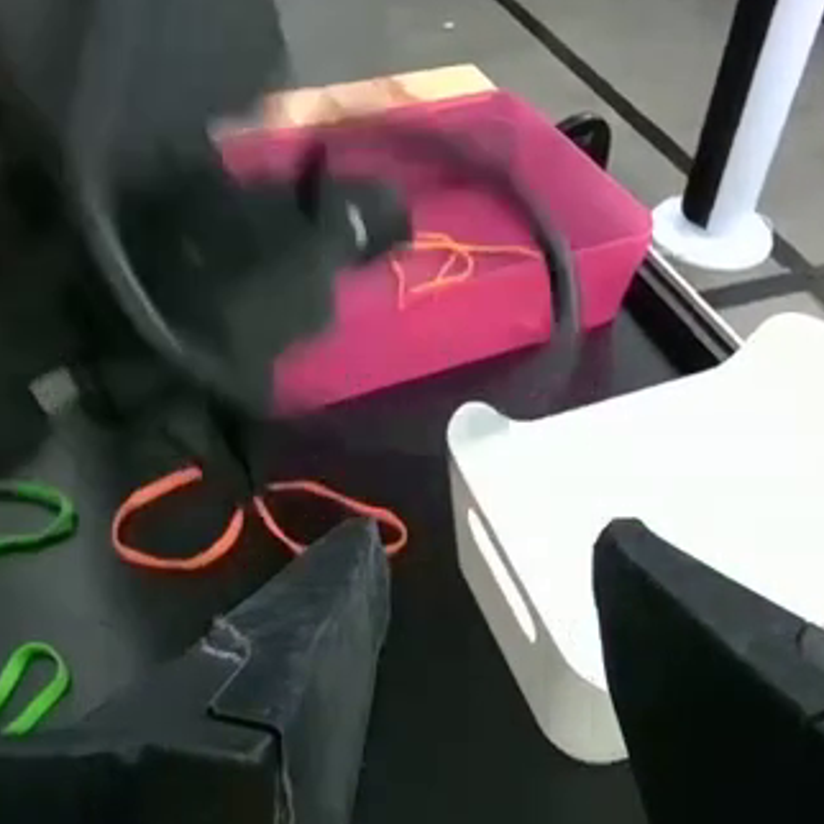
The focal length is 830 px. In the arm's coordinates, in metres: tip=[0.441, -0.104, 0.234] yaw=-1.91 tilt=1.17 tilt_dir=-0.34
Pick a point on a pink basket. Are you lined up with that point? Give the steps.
Pink basket: at (418, 326)
Going straight down, the gripper lands: below the picture
Error right in the picture ≈ -0.014 m
Error up in the picture ≈ 0.281 m
Picture right, in the arm's axes = (cos(yaw), sin(yaw)) = (cos(-1.91), sin(-1.91)) = (-0.333, -0.943)
Picture up, in the arm's axes = (-sin(yaw), cos(yaw)) = (0.943, -0.333)
Move = error right × picture right + error up × picture up = -0.014 × (-0.333, -0.943) + 0.281 × (0.943, -0.333) = (0.270, -0.080) m
New position = tip + move = (0.441, -0.104) + (0.270, -0.080) = (0.711, -0.184) m
Length of the move = √(0.270² + (-0.080)²) = 0.282 m
Lined up (within 0.02 m)? 0.282 ≥ 0.02, so no
